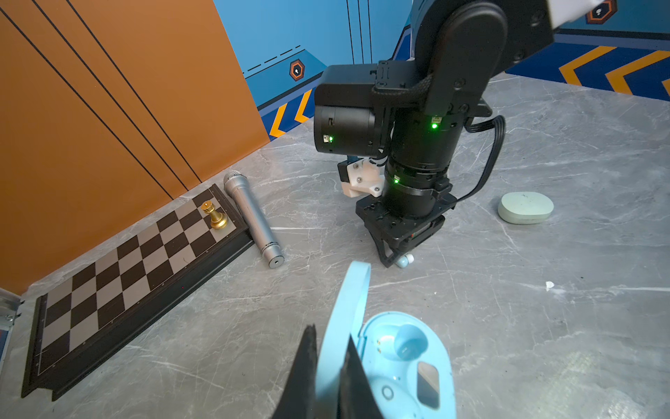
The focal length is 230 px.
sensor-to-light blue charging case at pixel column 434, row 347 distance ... 10 cm
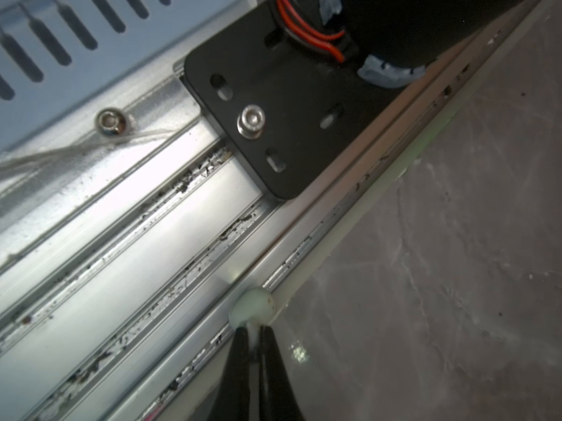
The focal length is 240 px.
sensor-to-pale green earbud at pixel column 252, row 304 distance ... 10 cm
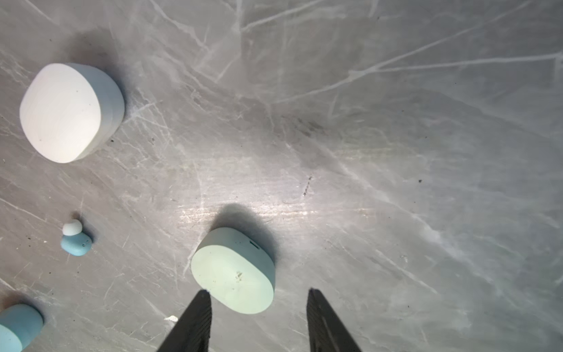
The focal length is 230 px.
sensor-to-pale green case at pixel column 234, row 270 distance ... 14 cm
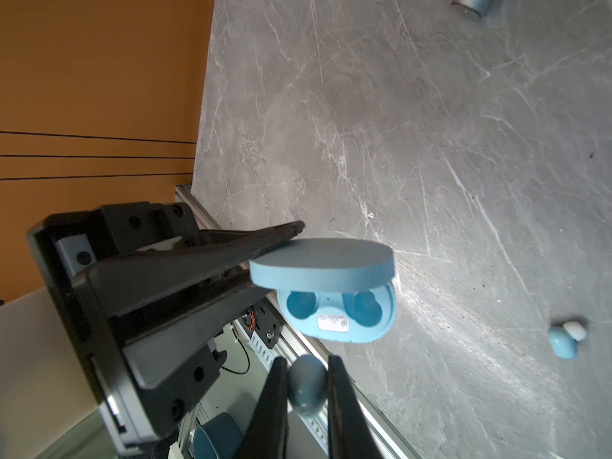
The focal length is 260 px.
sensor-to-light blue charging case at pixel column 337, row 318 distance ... 12 cm
